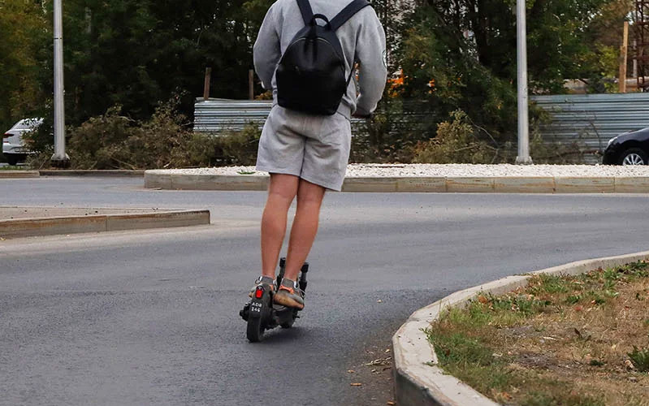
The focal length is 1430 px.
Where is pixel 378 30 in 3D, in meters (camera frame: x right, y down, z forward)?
(0.26, -0.84, 6.93)

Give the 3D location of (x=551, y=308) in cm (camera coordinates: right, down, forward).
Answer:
(115, 53, 720)

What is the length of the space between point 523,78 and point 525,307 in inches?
874

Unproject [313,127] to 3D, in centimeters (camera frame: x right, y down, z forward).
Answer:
(-5, -36, 682)

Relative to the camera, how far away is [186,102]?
39.6m

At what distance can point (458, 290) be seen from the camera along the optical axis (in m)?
8.73

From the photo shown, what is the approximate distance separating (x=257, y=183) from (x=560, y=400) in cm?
1735

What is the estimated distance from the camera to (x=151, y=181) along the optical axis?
928 inches

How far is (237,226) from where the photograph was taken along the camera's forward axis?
14.2 metres

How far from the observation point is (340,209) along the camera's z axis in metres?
16.7

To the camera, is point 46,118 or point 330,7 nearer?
point 330,7

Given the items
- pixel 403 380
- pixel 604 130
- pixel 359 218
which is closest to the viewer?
pixel 403 380

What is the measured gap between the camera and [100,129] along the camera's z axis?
33.1 metres

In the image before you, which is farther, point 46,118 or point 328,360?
point 46,118

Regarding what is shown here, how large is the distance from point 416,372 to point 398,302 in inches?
122

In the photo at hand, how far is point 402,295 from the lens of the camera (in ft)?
28.3

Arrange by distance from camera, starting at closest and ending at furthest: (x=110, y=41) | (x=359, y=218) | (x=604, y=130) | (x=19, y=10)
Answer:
(x=359, y=218) < (x=604, y=130) < (x=110, y=41) < (x=19, y=10)

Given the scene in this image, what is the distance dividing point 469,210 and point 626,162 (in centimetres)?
1113

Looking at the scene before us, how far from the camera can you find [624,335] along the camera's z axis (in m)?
6.30

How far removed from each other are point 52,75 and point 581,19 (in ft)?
43.3

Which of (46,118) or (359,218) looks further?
(46,118)

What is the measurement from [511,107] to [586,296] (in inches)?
952

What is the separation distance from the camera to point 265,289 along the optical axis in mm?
6757
